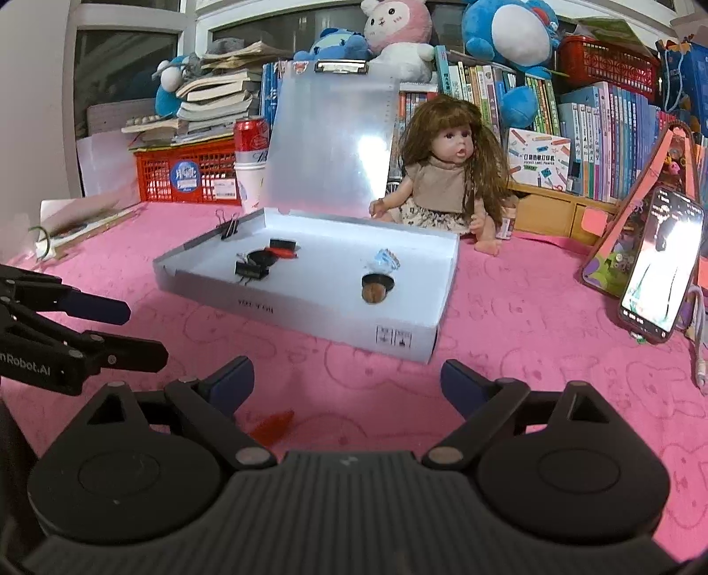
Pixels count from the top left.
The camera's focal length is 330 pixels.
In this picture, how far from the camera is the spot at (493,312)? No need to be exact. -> 12 in
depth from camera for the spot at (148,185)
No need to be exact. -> 29 in
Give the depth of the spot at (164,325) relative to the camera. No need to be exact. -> 11 in
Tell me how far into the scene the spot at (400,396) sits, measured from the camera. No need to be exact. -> 9 in
